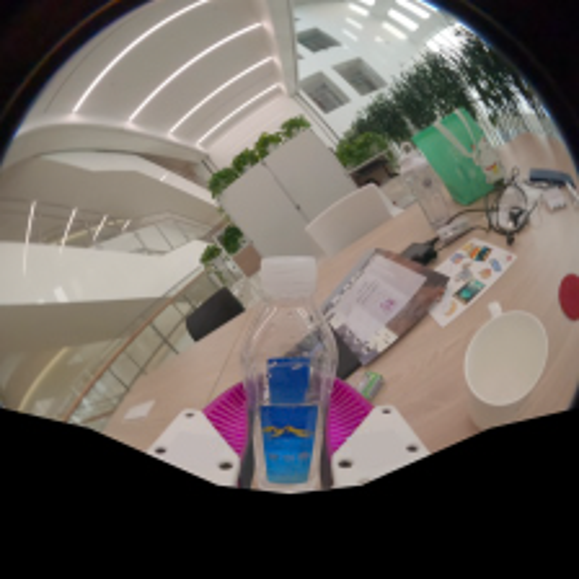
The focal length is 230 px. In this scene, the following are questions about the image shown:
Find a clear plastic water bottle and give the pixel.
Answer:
[290, 389]

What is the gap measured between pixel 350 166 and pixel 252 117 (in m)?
5.62

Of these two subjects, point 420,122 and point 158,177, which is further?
point 158,177

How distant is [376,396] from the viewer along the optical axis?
10.61 inches

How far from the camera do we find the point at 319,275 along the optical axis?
0.83m

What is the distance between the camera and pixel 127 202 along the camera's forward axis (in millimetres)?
3834

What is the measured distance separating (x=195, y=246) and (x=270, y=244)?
3271mm

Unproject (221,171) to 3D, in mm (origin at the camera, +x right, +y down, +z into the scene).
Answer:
(-934, -1553, 2629)

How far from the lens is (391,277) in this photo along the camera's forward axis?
0.44 m

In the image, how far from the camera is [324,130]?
5.73 m

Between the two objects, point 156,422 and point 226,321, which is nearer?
point 156,422

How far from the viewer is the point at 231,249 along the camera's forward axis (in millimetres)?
3045

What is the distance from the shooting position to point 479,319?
0.767ft

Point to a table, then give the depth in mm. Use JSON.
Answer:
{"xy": [420, 368], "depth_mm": 257}

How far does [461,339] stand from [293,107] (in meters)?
8.05

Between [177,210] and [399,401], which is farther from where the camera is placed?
[177,210]

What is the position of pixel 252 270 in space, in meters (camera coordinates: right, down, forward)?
(-0.583, -0.272, 3.346)

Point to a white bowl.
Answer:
(507, 360)

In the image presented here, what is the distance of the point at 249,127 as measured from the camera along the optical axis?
6020 millimetres

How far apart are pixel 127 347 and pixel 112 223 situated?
266.0cm
